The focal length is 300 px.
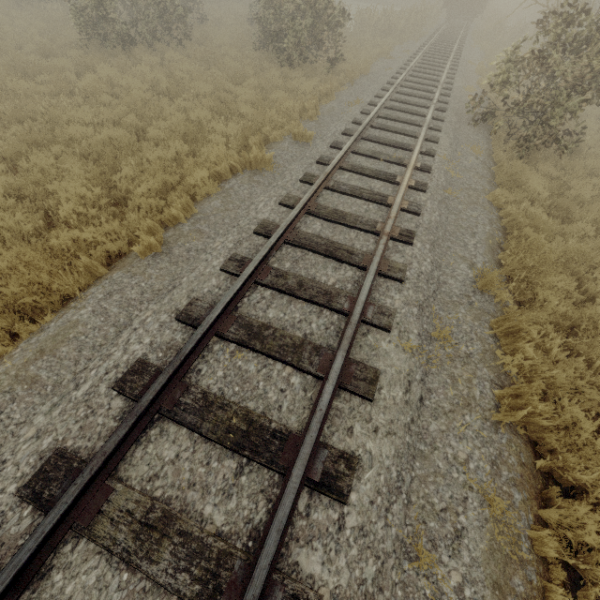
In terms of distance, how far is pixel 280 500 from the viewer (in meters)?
2.38

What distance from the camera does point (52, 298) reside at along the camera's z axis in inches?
159

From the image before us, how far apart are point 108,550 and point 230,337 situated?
203 cm

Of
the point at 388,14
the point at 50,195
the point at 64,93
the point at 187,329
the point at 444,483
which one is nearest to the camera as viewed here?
the point at 444,483

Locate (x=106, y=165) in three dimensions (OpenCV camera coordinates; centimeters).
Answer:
(-432, -300, 669)

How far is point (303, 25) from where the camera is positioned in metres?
11.9

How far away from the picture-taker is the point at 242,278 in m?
3.92

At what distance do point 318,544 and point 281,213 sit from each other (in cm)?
465

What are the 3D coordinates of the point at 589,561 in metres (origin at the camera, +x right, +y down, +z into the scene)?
(2.76, 2.50, 2.87)

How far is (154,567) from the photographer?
2.19 meters

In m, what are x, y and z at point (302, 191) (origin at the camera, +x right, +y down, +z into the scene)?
(0.05, -2.15, 5.95)

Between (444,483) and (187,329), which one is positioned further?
(187,329)

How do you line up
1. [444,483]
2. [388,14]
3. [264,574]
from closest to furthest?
[264,574]
[444,483]
[388,14]

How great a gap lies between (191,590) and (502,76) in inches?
484

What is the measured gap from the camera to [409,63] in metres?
14.6

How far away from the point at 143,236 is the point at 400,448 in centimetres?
438

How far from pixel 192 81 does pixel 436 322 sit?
12051 millimetres

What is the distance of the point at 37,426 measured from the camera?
2.85 meters

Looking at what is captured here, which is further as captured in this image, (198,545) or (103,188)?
(103,188)

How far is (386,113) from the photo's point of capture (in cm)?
934

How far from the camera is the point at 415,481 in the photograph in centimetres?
289

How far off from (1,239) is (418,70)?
1657 cm

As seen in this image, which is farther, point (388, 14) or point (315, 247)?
point (388, 14)
